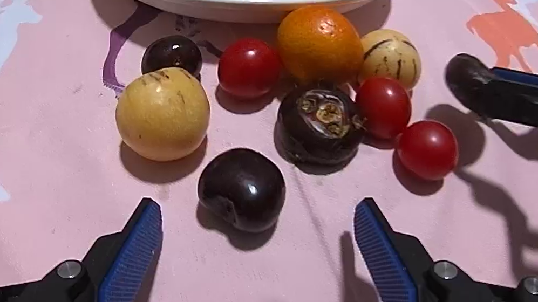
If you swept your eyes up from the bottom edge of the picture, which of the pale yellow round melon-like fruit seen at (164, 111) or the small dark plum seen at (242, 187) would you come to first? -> the small dark plum
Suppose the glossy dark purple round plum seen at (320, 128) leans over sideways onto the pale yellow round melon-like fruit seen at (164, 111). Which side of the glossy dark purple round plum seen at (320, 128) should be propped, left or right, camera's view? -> left
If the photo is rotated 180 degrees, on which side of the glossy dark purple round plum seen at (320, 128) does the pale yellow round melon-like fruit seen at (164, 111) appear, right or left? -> right
